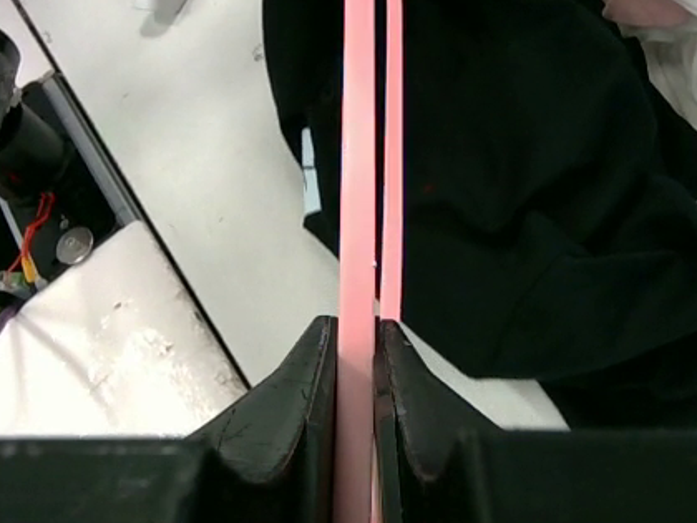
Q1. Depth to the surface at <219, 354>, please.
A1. From the lens, the surface at <219, 354> is about 41 cm away.

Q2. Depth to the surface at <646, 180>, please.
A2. From the lens, the surface at <646, 180> is about 33 cm away.

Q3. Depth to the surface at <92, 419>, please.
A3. From the lens, the surface at <92, 419> is about 41 cm away.

